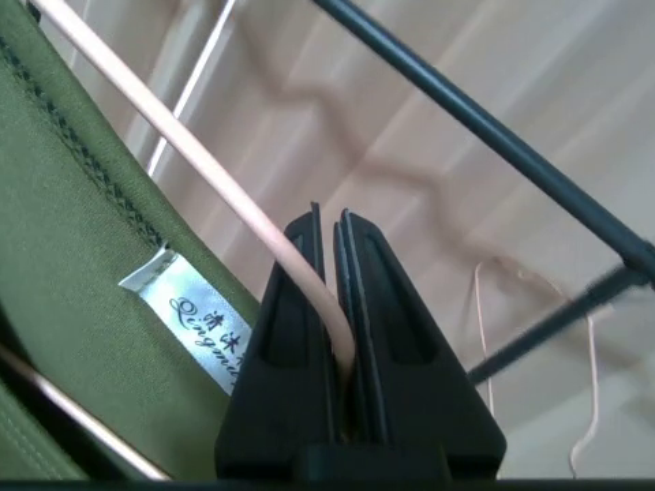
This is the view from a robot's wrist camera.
<question>Guess how far pixel (195, 123) is from the lens.
A: 724 mm
B: 3505 mm
C: 1593 mm</question>
<answer>A</answer>
<question>Guess how far pixel (239, 36) is from the lens.
A: 1366 mm
B: 627 mm</question>
<answer>B</answer>
<question>Guess how far pixel (397, 93) is from the lens.
A: 172 mm
B: 321 mm
C: 601 mm</question>
<answer>C</answer>
<question>Guess how far pixel (650, 162) is from the lens.
A: 327 mm
B: 563 mm</question>
<answer>B</answer>
<question>Guess how far pixel (310, 21) is from the lens.
A: 277 mm
B: 586 mm</question>
<answer>B</answer>
<question>Guess how far pixel (281, 27) is from the lens.
A: 235 mm
B: 597 mm
C: 374 mm</question>
<answer>B</answer>
